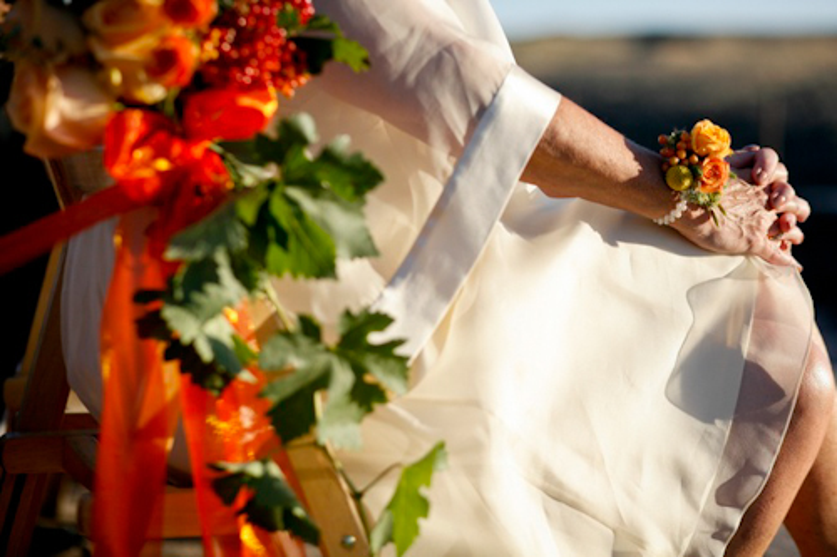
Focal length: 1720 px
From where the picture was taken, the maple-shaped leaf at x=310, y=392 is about 58.5 inches away.
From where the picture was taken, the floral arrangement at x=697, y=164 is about 76.5 inches away.
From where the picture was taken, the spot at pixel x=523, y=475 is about 71.8 inches away.
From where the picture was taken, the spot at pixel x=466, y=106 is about 69.5 inches away.
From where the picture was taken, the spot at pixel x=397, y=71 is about 69.0 inches away.
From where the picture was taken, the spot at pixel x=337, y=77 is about 70.2 inches away.
